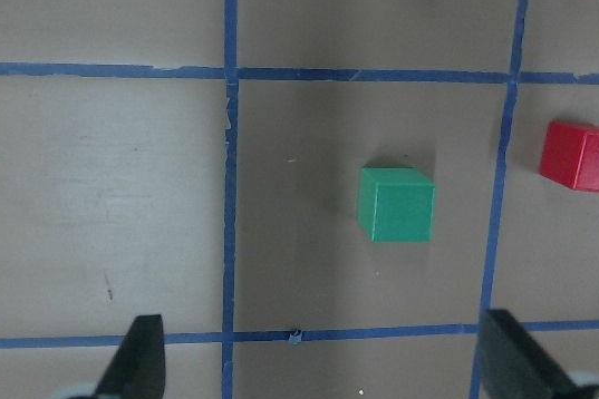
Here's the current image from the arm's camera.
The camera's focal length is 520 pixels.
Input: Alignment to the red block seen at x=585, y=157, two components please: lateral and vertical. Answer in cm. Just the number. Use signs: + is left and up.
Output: -23.2, 1.3
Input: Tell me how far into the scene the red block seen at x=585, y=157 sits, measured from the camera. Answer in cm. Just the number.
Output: 41.4
